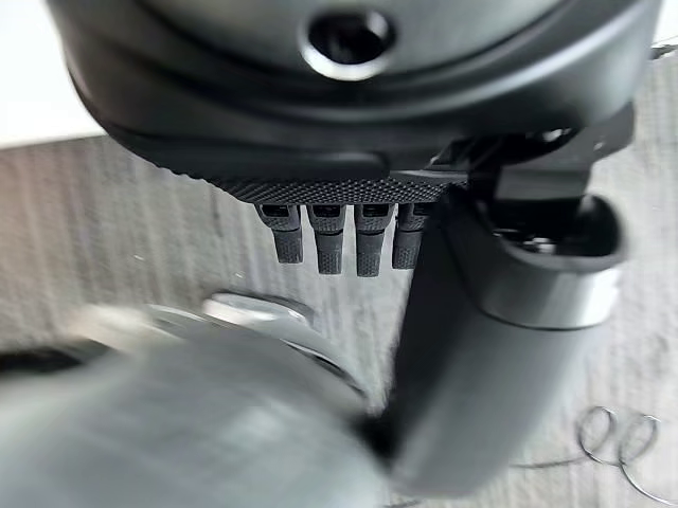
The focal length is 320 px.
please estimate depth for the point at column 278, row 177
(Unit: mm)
About 60 mm
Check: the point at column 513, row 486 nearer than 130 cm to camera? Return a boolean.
True
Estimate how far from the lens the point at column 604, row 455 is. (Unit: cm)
About 64.9 cm
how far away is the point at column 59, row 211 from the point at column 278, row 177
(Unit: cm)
About 65.5 cm
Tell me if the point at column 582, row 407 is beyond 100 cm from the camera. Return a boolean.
False
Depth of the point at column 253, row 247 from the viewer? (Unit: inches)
About 21.5 in
